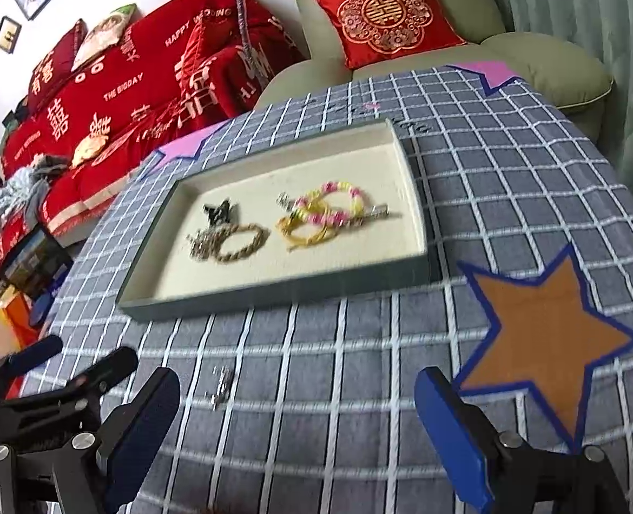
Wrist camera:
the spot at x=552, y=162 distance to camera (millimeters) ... 277
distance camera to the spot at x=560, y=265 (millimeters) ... 205
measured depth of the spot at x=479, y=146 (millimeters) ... 323
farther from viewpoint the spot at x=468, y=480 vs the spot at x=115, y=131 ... spot at x=115, y=131
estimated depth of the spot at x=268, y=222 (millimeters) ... 337
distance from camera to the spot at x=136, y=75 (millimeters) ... 1414
